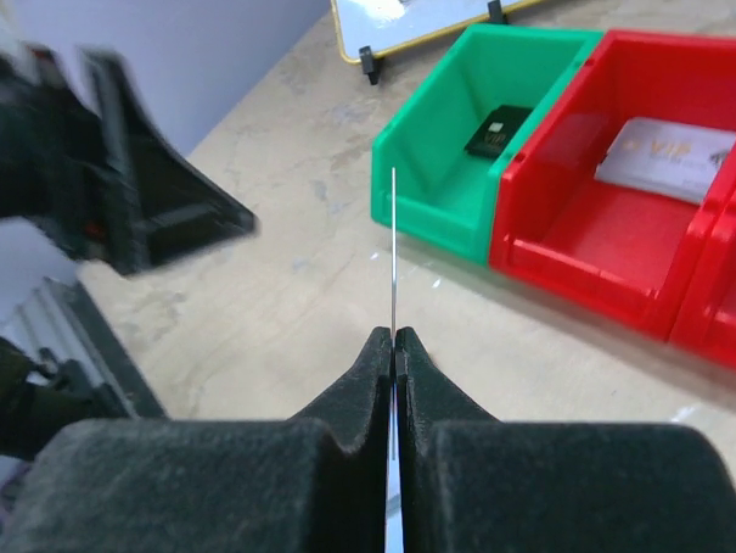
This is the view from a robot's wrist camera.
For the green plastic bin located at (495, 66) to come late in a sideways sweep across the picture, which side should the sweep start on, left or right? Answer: left
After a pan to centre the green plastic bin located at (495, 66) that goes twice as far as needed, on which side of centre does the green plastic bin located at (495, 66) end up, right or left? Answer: left
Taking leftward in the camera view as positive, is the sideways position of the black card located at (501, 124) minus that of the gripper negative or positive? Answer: negative
